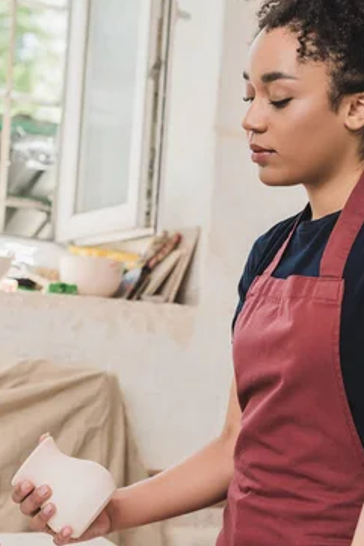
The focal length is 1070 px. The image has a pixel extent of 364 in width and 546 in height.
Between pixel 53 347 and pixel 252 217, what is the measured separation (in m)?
0.68

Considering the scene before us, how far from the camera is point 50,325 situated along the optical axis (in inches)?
112

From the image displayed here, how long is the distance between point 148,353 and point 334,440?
5.61ft

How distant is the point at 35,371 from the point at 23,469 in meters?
1.51

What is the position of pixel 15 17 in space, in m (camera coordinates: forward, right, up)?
(3.58, -0.55, 0.84)

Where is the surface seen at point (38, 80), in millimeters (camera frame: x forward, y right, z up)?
(3624, -479, 640)

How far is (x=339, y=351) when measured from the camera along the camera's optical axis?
125 centimetres

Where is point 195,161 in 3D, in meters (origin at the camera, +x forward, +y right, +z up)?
(3.10, 0.04, 0.32)

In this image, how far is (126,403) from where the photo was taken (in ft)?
9.53

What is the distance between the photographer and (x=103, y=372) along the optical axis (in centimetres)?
280

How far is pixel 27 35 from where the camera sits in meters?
3.62

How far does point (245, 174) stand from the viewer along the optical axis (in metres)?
3.04

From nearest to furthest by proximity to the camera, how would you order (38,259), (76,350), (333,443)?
(333,443)
(76,350)
(38,259)

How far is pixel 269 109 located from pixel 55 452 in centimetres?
48

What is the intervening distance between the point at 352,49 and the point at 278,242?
1.01 ft

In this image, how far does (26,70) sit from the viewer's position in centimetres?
361

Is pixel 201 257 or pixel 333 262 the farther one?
pixel 201 257

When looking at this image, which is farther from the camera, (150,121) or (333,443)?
(150,121)

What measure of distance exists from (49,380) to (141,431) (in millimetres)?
332

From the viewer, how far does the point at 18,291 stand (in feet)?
9.43

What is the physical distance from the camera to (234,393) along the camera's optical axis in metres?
1.49

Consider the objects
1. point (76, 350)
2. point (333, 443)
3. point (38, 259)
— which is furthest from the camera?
point (38, 259)

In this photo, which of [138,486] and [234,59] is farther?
[234,59]
